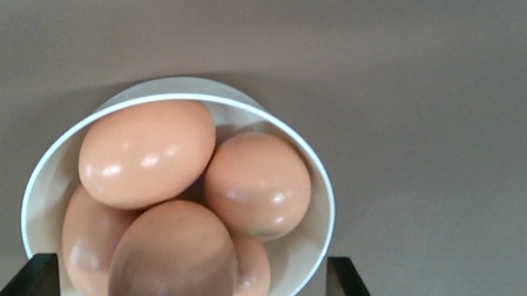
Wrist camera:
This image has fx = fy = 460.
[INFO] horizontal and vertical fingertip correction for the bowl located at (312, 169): Right: 44 millimetres, up: 32 millimetres
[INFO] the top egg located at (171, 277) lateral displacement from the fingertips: Left: 7 millimetres
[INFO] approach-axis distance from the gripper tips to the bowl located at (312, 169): 13 millimetres
